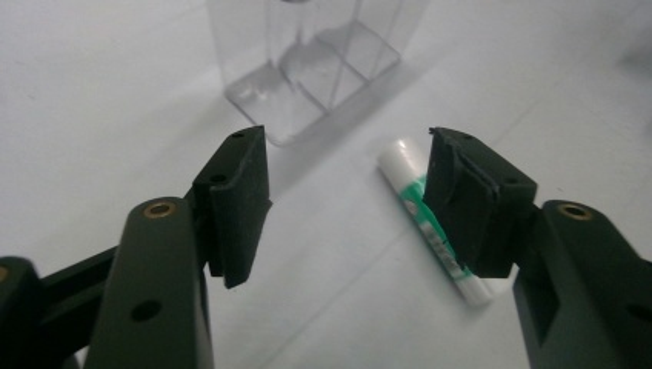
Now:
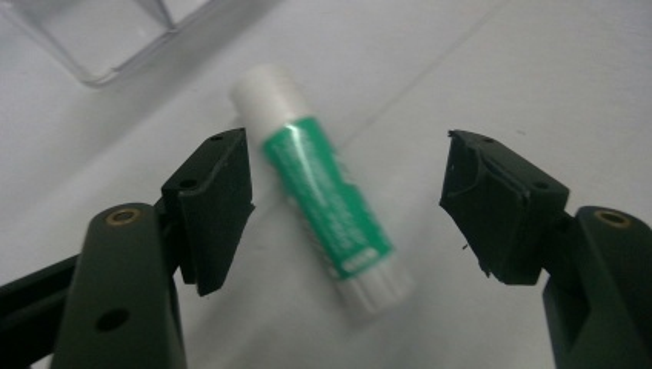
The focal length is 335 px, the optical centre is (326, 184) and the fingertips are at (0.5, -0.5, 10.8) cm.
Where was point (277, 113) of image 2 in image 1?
[410, 172]
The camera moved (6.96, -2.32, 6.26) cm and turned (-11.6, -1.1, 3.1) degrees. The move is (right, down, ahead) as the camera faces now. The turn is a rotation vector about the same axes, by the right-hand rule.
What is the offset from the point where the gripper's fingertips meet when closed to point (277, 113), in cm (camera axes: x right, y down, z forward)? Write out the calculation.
In image 1: (410, 172)
Lens distortion: small
With the camera's turn undone = (410, 172) rotated by (11.6, 1.1, -3.1) degrees = (417, 97)
Parallax in x = 417 − 277 = 140 px
Pixels from centre = 417 − 326 = 91 px
Depth = (focal length × move right − pixels from centre × move ahead) ÷ parallax = (335 × 6.96 − 91 × 6.26) ÷ 140 = (2331.6 − 569.66) ÷ 140 = 1761.94 ÷ 140 = 12.6 cm
Right of the camera = (x − centre x) × depth ÷ focal length = (277 − 326) × 12.6 ÷ 335 = -1.8 cm
Down from the camera = (y − centre y) × depth ÷ focal length = (113 − 184) × 12.6 ÷ 335 = -2.7 cm
Offset = (right, down, depth) − fingertips = (-1.8, -2.7, 12.6) − (0.5, -0.5, 10.8) = (-2.3, -2.2, 1.8) cm
Would closing now pinch that exact spot? no
